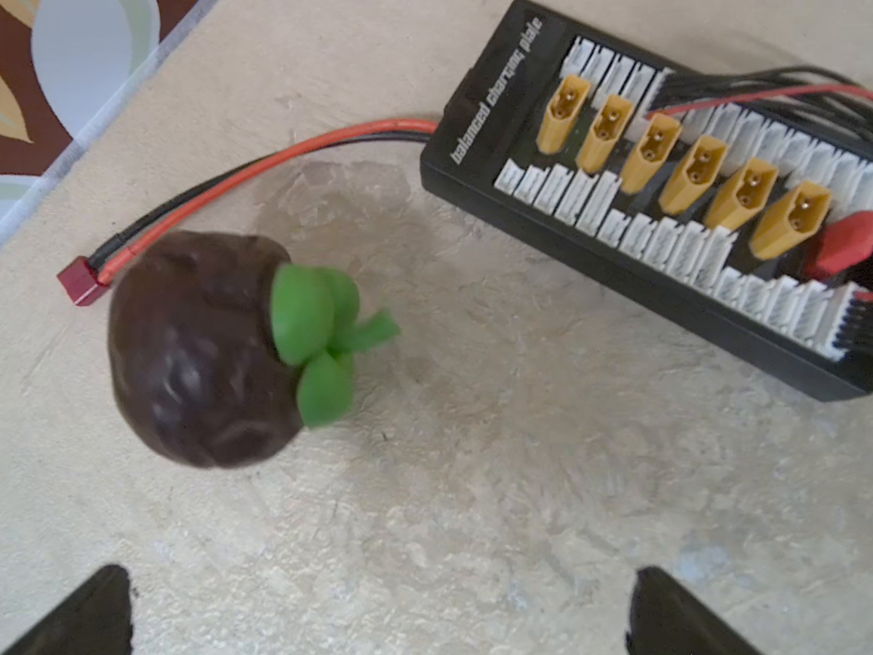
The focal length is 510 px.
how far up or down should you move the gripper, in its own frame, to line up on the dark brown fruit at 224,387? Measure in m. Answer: up: 0.023
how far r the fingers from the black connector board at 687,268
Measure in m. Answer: 0.121
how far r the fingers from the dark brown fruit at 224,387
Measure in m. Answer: 0.052
